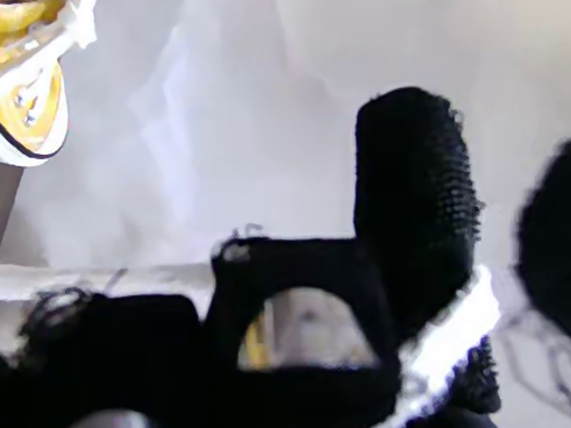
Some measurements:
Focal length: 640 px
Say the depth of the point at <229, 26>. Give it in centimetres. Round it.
53 centimetres
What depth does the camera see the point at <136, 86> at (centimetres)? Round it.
51 centimetres
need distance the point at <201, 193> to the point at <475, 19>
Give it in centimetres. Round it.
31 centimetres
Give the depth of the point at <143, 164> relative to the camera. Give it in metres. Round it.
0.49 metres
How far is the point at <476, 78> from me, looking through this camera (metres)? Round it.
0.59 metres
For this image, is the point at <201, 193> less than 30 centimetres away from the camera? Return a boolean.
false
